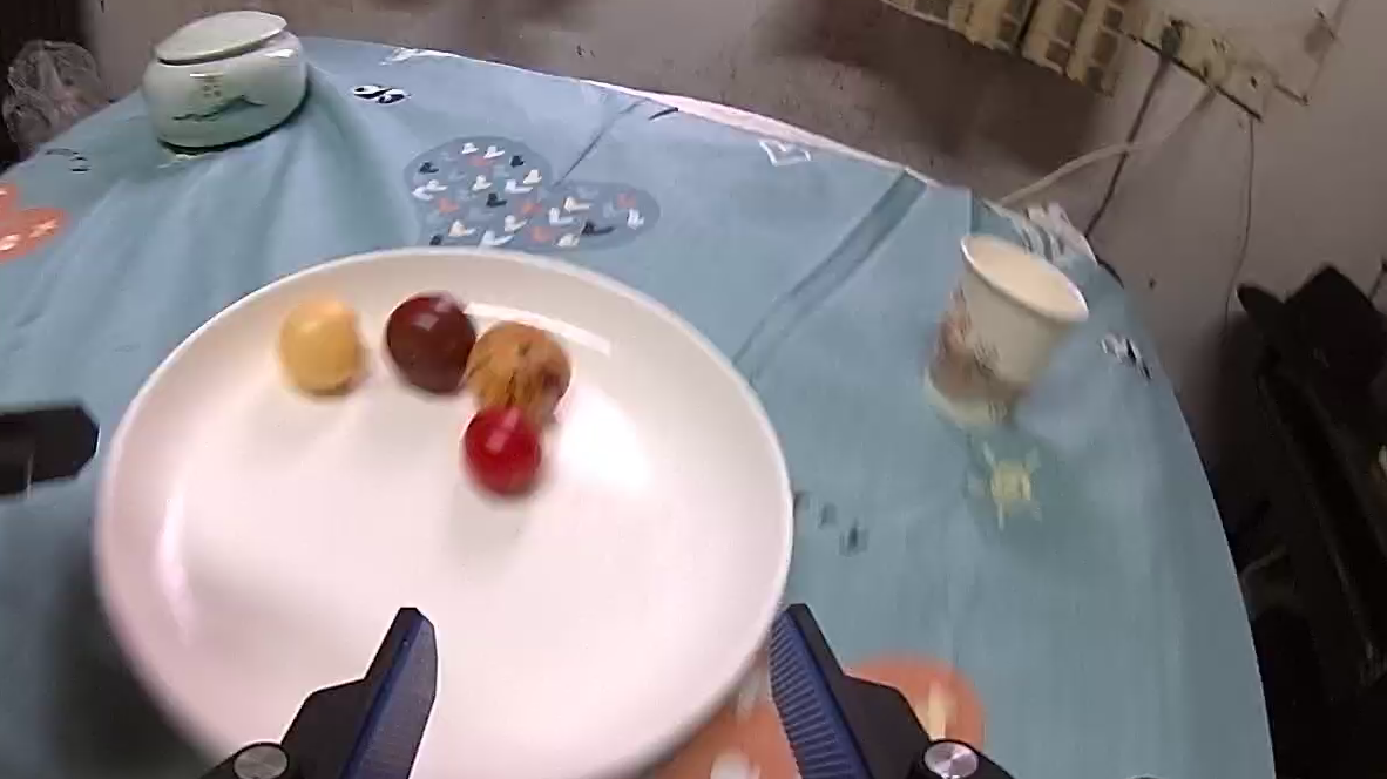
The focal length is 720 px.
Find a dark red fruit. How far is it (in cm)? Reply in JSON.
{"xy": [430, 341], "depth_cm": 28.7}
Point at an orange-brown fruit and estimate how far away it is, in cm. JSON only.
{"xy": [519, 366], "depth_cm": 28.1}
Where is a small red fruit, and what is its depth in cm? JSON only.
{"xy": [502, 449], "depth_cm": 26.2}
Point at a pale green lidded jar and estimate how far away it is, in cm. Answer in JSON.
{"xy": [223, 78], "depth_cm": 42.3}
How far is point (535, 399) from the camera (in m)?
0.28
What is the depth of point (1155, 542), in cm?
28.5
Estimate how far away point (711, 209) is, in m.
0.45
